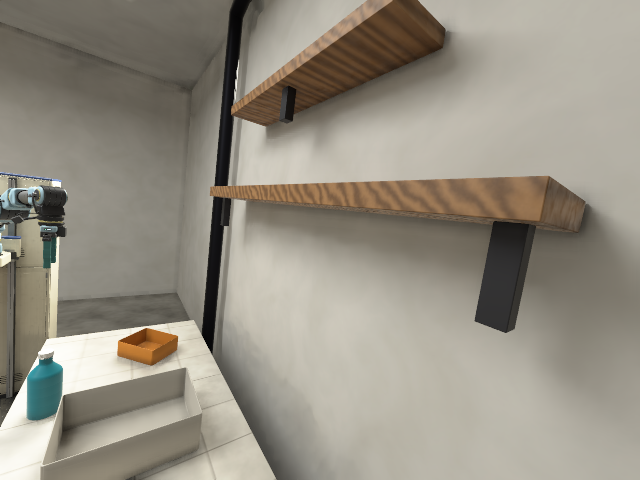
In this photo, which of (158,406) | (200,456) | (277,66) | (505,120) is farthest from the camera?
(277,66)

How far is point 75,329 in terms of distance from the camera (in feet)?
8.590

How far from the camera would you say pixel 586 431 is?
1.548ft

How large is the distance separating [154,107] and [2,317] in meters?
2.992

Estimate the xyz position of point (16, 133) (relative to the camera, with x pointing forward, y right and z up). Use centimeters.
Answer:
(279.2, -324.8, 114.0)

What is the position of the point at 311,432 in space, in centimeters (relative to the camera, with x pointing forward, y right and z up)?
(112.6, -3.7, -83.1)

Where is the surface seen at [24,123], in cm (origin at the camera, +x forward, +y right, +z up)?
(281.4, -318.7, 125.7)

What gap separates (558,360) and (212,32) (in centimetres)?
315.1

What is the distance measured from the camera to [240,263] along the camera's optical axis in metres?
1.887

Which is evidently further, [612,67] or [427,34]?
[427,34]

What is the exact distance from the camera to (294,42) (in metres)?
1.391

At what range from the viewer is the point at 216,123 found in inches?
101.18

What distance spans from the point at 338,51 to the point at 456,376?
972 millimetres

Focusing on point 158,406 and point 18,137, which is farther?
point 18,137

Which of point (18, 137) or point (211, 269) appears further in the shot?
point (18, 137)

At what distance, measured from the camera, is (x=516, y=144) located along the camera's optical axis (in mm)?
576

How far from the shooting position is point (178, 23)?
2294mm

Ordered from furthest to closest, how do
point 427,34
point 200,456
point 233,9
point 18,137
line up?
1. point 18,137
2. point 233,9
3. point 200,456
4. point 427,34

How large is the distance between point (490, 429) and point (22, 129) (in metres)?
4.525

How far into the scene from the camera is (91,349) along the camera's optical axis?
1.498 metres

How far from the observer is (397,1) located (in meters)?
0.599

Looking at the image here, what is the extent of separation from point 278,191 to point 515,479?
0.958 meters

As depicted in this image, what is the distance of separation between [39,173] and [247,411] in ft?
11.484
